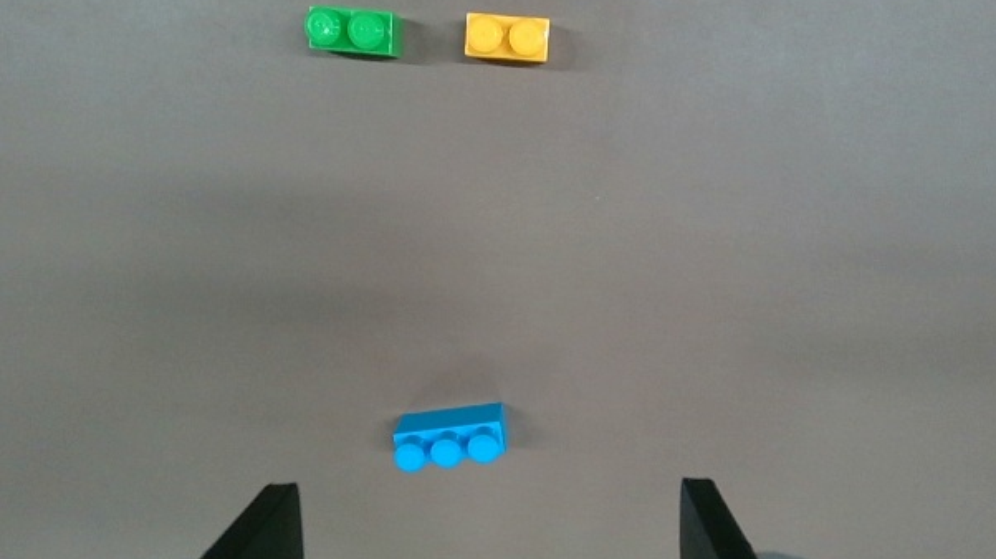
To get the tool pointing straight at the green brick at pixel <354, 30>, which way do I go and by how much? Left 12.0 cm, up 19.4 cm.
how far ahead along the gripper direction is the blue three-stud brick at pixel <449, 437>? Roughly 37.1 cm.
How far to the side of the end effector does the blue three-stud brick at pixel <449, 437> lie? Left 6.3 cm.
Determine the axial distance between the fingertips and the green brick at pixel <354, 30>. Roughly 31.6 cm.
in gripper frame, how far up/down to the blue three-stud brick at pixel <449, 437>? Down 13.0 cm.
